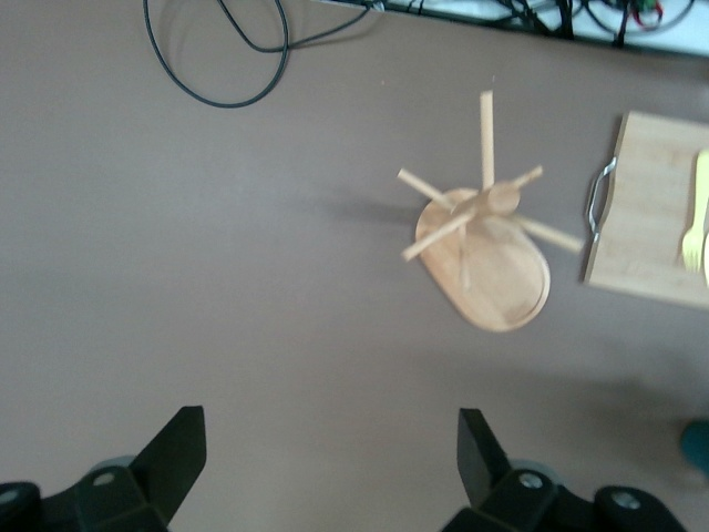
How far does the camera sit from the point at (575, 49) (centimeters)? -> 59.2 cm
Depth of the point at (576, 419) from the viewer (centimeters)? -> 62.0 cm
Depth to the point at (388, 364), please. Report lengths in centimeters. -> 63.1 cm
